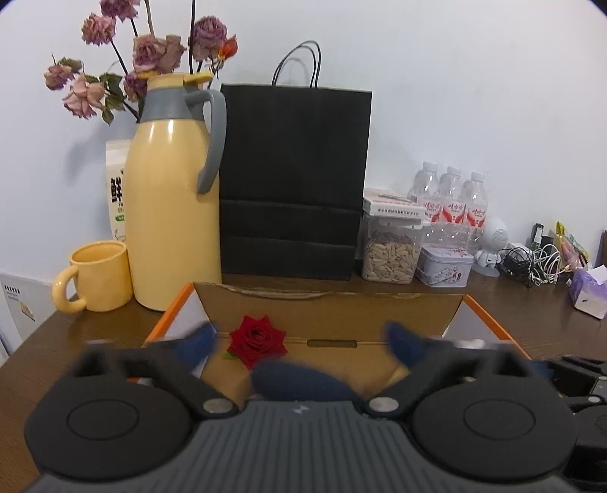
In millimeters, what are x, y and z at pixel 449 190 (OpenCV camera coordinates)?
(321, -137, 546)

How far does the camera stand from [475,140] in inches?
20.78

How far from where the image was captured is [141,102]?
0.38 metres

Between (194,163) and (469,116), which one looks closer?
(194,163)

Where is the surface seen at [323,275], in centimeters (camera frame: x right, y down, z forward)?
(3.7, 3.9, 49.9)

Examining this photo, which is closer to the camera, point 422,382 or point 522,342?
point 422,382

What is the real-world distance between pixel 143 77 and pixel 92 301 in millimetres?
321

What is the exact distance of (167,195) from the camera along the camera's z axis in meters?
0.31

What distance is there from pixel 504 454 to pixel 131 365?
107mm

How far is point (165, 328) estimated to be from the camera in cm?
21.7

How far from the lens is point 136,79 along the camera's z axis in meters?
0.29

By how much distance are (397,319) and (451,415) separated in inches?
11.10

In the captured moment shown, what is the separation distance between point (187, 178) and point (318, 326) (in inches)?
9.16

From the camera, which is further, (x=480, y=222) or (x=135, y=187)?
(x=480, y=222)

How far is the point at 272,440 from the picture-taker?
0.05 metres

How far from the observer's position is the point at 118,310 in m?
0.34

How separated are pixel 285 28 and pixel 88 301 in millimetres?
606

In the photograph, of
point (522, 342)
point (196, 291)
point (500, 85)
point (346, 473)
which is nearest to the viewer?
point (346, 473)

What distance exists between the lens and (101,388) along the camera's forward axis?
54mm

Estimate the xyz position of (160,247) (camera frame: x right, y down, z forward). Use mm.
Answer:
(-177, -8, 324)

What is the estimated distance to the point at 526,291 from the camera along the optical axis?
0.50m

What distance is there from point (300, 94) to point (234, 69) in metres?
0.18

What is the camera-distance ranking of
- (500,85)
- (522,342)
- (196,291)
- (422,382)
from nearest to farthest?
(422,382) < (196,291) < (522,342) < (500,85)
